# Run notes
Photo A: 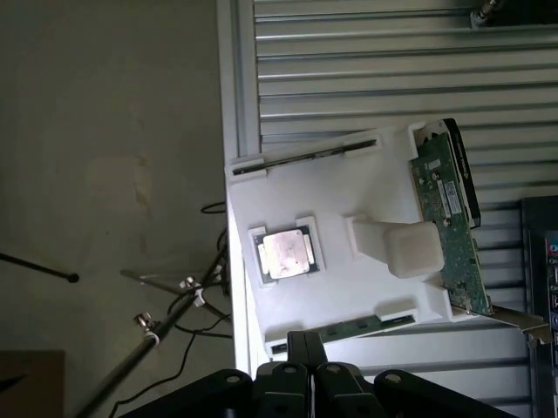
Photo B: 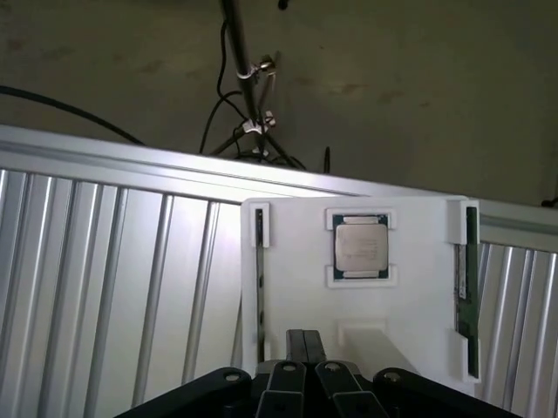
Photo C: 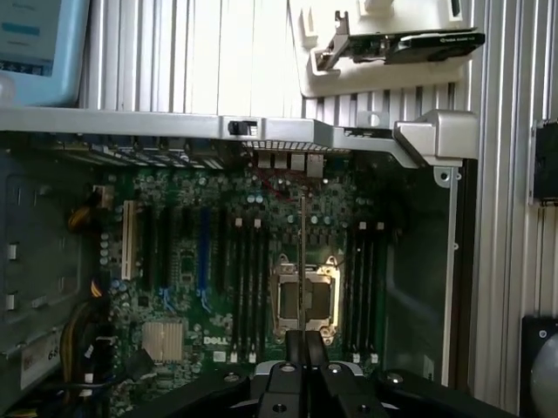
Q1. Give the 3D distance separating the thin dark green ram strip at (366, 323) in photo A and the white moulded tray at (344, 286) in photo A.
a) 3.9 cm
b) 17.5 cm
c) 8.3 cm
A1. a

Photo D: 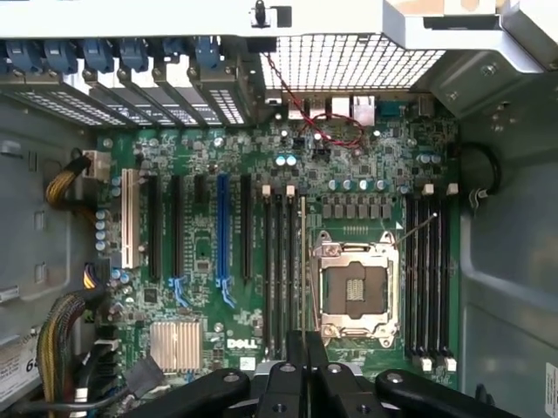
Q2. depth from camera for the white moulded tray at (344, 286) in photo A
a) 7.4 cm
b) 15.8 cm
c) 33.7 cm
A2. c

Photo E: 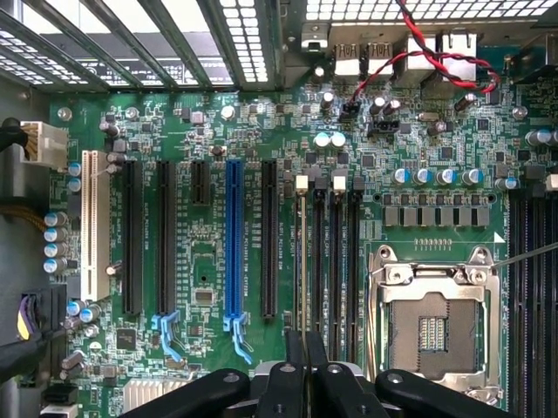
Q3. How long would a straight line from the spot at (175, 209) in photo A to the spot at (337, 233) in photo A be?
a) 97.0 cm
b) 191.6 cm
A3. a

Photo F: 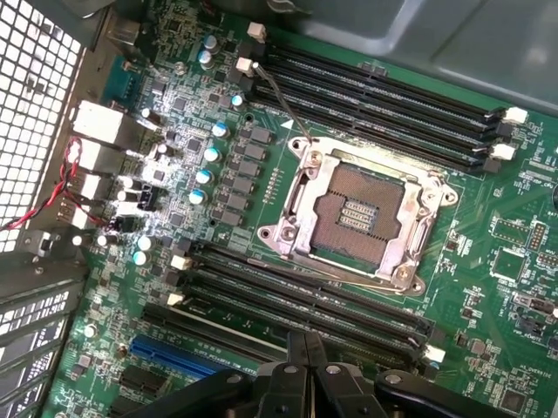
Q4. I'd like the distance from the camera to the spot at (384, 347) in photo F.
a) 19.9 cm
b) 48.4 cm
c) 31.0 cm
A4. a

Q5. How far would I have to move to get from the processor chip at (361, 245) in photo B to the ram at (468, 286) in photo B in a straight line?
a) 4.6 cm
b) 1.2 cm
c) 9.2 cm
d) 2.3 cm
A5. c

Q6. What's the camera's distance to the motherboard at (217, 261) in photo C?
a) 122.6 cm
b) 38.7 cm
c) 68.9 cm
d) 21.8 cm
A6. b

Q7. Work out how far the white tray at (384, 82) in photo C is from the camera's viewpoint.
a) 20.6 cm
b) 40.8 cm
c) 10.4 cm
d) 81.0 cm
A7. b

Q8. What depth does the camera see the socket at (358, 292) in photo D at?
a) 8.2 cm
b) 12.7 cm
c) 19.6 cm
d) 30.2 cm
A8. d

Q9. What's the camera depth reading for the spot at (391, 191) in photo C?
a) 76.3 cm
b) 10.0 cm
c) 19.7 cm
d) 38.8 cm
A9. d

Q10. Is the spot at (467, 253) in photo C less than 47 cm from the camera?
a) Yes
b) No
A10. a

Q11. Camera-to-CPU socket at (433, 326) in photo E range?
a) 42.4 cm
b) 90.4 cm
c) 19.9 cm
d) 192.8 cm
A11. c

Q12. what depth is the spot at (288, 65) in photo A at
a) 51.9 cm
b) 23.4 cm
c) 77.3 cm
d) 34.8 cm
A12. d

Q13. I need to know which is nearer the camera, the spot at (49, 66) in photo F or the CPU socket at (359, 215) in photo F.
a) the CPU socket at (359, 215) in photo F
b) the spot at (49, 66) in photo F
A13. b

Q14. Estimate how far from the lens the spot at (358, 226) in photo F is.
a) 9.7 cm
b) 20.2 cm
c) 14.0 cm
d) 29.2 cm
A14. b

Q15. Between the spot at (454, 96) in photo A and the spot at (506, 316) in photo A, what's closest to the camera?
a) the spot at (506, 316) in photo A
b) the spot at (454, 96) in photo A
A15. a

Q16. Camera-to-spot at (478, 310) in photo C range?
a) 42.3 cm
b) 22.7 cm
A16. a

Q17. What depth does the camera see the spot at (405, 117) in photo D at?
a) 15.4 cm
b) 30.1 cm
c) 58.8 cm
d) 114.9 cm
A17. b

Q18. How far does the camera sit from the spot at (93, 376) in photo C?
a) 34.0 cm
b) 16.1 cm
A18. a

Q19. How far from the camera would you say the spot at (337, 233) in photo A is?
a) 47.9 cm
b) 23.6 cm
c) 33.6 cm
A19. c

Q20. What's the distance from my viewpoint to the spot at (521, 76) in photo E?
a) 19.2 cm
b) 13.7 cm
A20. a

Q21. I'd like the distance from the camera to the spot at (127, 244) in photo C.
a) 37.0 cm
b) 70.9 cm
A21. a

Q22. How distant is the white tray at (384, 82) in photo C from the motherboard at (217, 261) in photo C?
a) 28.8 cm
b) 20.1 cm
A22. a

